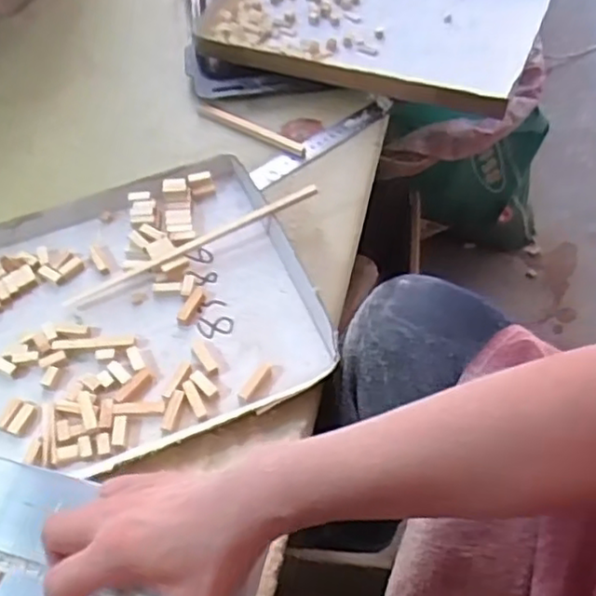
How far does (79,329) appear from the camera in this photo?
62.3 centimetres

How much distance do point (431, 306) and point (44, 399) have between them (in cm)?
34.9

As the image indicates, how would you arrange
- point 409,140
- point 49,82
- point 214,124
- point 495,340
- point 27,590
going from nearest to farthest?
point 27,590 → point 495,340 → point 214,124 → point 49,82 → point 409,140

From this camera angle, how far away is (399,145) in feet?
3.599

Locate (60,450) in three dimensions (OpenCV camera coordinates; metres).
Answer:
(-0.200, 0.128, 0.540)

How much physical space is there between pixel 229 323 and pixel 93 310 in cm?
13.9

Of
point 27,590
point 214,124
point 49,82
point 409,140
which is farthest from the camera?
point 409,140

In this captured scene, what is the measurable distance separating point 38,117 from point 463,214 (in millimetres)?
888

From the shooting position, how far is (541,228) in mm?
1547

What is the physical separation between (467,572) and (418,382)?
131 mm

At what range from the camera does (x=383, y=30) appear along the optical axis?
846 millimetres

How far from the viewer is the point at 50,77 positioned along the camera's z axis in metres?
0.904

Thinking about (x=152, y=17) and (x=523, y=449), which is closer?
(x=523, y=449)

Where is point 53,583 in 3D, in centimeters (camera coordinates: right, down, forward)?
(-13.7, 16.0, 35.8)

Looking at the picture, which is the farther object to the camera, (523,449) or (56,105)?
(56,105)

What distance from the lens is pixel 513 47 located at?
864 millimetres

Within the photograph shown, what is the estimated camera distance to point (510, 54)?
34.13 inches

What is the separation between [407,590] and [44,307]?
426 millimetres

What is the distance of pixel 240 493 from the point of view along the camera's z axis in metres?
0.363

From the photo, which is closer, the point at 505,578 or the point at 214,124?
the point at 505,578

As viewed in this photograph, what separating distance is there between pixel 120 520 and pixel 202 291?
308 millimetres

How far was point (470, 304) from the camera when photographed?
0.514m

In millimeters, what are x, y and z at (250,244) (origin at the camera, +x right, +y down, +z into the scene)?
(-50, -55, 688)
